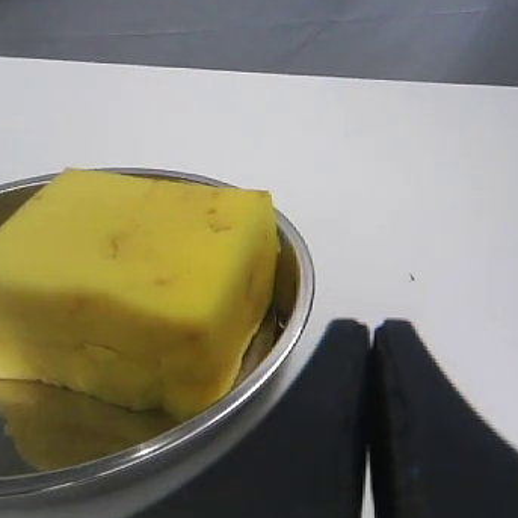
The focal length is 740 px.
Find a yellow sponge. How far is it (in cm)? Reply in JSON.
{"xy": [123, 290], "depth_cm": 32.5}
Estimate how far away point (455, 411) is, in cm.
8.7
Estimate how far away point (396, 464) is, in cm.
7.7
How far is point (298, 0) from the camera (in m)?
1.174
